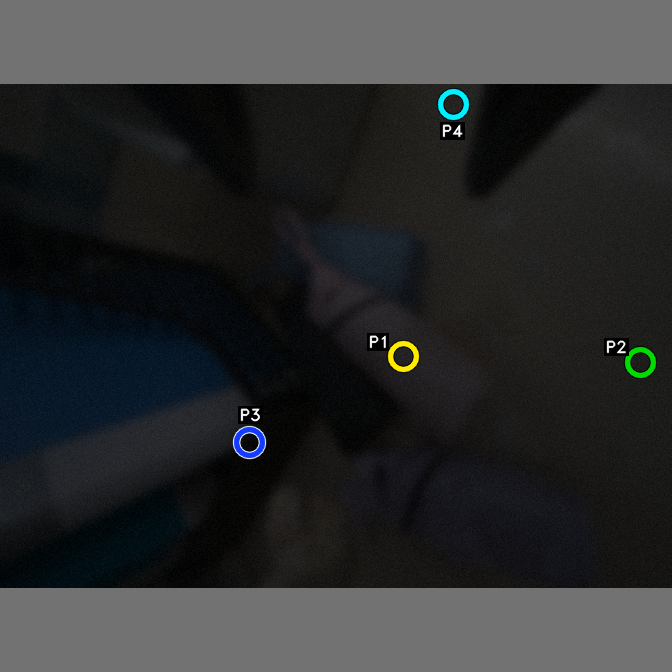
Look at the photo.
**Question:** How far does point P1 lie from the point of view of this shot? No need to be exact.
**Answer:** Roughly 187 millimeters.

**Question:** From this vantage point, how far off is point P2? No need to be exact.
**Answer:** Roughly 155 millimeters.

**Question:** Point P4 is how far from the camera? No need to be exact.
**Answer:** Roughly 225 millimeters.

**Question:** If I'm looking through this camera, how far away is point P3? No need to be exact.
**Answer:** Roughly 241 millimeters.

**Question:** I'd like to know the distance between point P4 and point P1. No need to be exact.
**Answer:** Roughly 199 millimeters.

